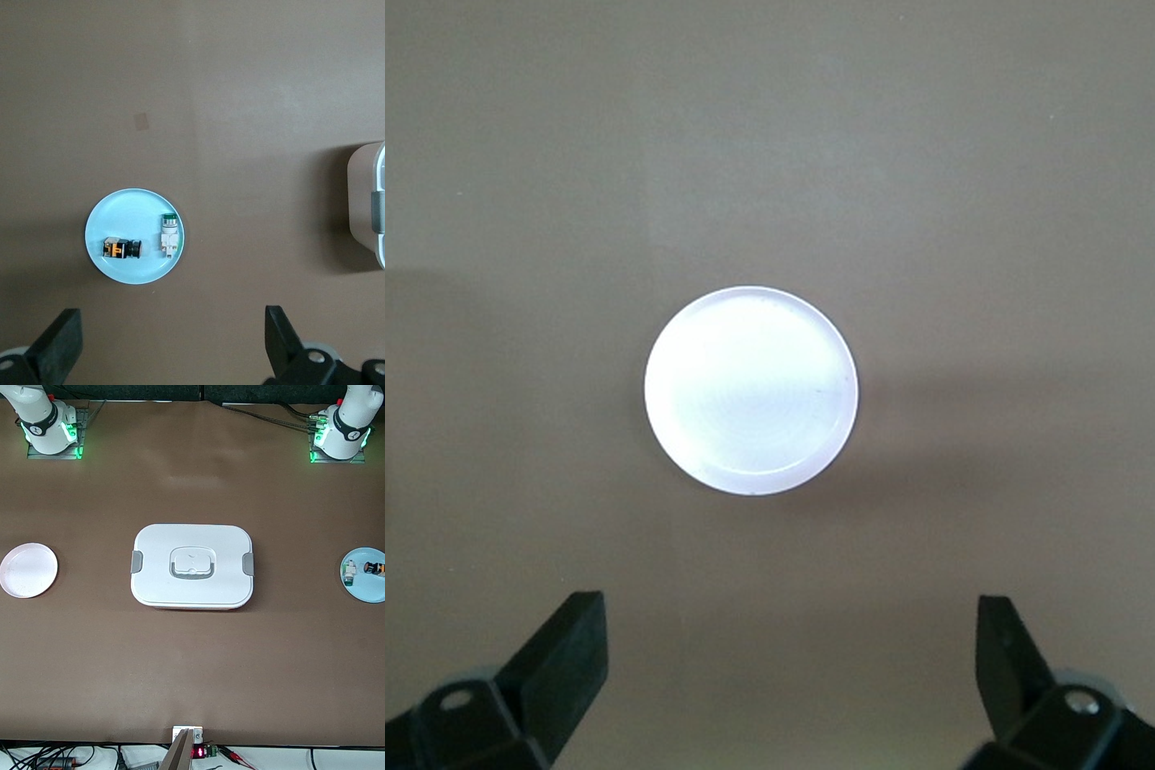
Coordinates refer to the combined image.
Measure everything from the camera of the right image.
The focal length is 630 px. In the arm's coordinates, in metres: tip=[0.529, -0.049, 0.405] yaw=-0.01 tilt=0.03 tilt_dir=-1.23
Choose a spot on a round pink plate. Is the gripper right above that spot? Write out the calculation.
Round pink plate: at (753, 389)
Spot straight below the gripper: (819, 383)
Offset right in the image ~ -0.058 m
Offset up in the image ~ -0.006 m
Image right, in the arm's axes = (cos(yaw), sin(yaw)) = (cos(-0.01), sin(-0.01)) = (1.000, -0.010)
Image up, in the arm's axes = (-sin(yaw), cos(yaw)) = (0.010, 1.000)
Move = offset right * image right + offset up * image up = -0.058 * (1.000, -0.010) + (-0.006) * (0.010, 1.000) = (-0.058, -0.005) m
New position = tip + move = (0.529, -0.049) + (-0.058, -0.005) = (0.471, -0.054) m
Length of the move = sqrt((-0.058)**2 + (-0.005)**2) = 0.058 m
Lined up (within 0.02 m)? 0.058 >= 0.02, so no
